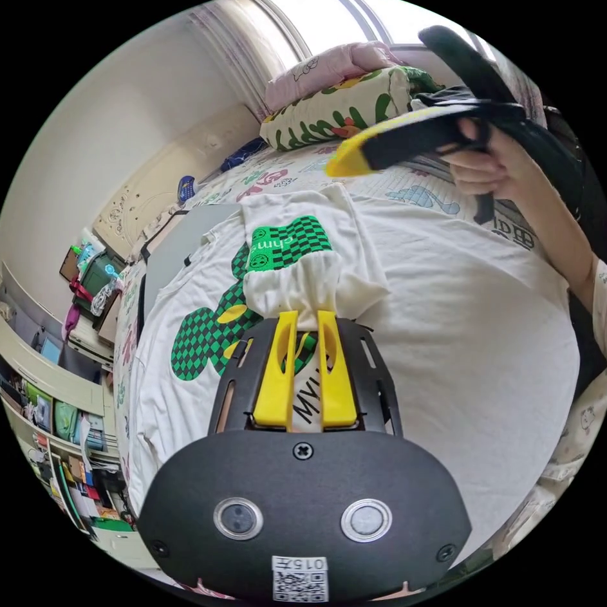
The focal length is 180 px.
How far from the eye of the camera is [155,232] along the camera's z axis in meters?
1.562

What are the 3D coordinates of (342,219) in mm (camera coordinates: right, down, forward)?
(87, -189, 377)

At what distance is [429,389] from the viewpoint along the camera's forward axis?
16.8 centimetres

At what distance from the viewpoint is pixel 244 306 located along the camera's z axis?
0.356 meters

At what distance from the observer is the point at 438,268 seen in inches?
9.39

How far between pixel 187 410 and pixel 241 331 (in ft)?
0.670

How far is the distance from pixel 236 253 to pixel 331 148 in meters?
0.884

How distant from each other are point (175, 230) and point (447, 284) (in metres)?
1.613

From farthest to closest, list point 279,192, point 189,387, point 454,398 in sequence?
point 279,192 → point 189,387 → point 454,398

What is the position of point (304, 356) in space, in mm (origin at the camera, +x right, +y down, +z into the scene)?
(1, 74, 246)

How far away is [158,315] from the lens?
0.498 meters

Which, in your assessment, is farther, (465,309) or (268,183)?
(268,183)

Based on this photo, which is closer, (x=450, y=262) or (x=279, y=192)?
(x=450, y=262)

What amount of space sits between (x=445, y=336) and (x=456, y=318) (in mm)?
32

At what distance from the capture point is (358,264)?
29.4 cm

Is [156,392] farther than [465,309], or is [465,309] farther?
[156,392]

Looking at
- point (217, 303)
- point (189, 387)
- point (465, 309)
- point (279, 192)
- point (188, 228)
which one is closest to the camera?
point (465, 309)

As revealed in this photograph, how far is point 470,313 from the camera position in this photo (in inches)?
7.29

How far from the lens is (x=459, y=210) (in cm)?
29.1

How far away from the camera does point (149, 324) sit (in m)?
0.498

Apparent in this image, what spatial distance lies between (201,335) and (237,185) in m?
1.116

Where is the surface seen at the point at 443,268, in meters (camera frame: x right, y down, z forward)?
(0.223, -0.058, 0.235)

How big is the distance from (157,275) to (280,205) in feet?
2.518
